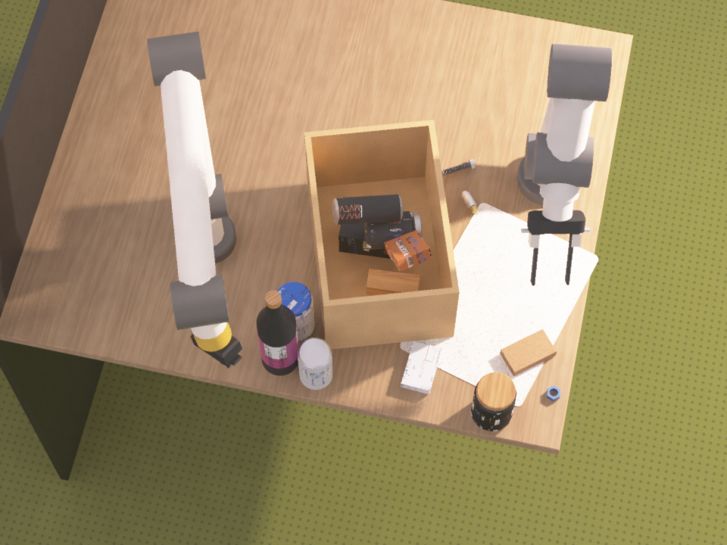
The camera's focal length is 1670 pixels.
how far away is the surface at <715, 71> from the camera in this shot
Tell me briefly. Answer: 4.7 m from the camera.
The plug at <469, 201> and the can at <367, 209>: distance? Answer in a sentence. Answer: The distance is about 0.3 m.
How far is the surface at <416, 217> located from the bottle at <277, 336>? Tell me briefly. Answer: Around 0.4 m.
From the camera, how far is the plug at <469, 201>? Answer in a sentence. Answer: I'd estimate 3.5 m.
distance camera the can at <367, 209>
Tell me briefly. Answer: 3.3 m, roughly.
